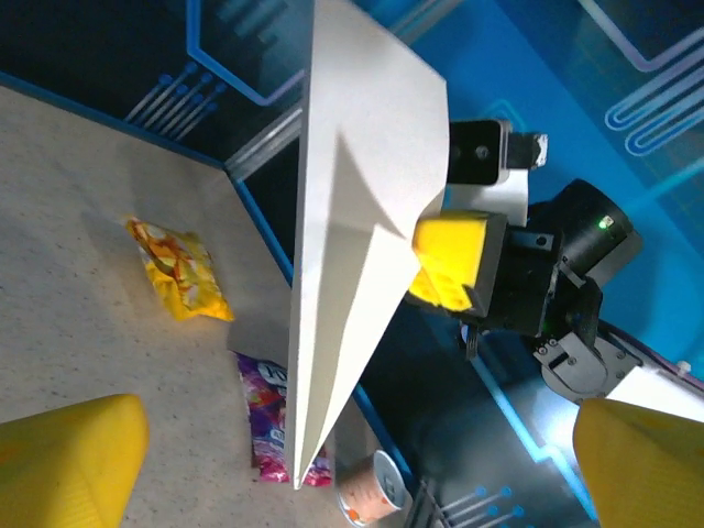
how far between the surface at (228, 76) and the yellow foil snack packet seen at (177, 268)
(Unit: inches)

15.8 in or so.

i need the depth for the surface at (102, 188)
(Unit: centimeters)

It's about 51.8 cm away.

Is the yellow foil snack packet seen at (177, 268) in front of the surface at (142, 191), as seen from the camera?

yep

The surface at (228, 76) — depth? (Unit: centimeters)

71.3 cm or so.

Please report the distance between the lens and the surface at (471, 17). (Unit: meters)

Maybe 0.767 m.

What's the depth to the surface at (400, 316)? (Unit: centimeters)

Roughly 82.3 cm.

